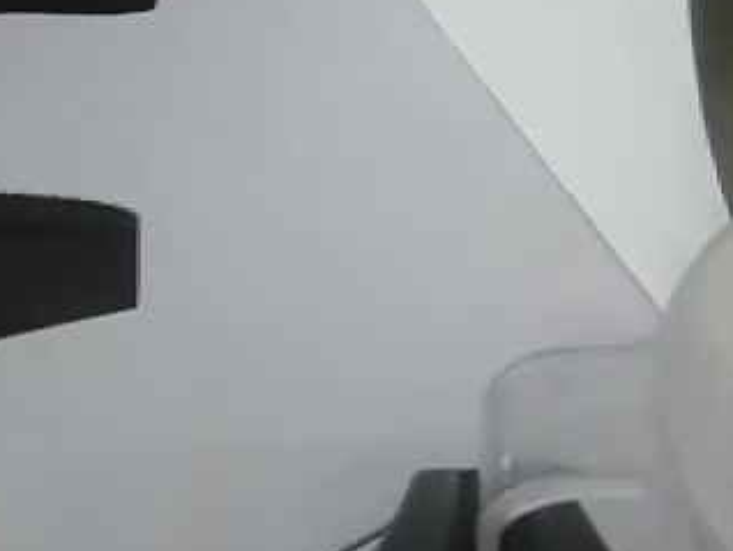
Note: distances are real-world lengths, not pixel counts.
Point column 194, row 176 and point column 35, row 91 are 83 millimetres apart.
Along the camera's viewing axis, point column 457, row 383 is 462 millimetres out.
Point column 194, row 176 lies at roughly 512 millimetres from the camera.
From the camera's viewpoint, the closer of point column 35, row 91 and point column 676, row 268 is point column 676, row 268.
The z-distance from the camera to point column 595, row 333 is 481 millimetres.
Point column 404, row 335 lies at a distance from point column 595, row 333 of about 79 millimetres.
